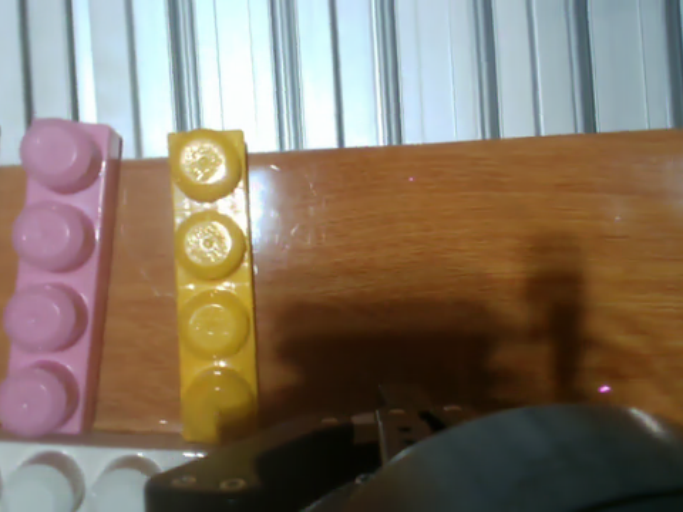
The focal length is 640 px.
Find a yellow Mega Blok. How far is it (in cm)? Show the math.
Pixel: (209, 185)
Edge pixels: (178, 287), (252, 283)
Apparent span = √((252 - 178)² + (287 - 283)²) = 74 px
Real span ≈ 3.0 cm
Distance from the camera = focal length × real span / apparent span = 640 × 3.0 / 74 = 25.9 cm
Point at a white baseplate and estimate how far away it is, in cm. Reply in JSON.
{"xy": [111, 488], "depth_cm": 24.4}
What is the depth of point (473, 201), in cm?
28.9
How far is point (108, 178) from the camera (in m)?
0.27
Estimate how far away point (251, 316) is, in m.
0.26
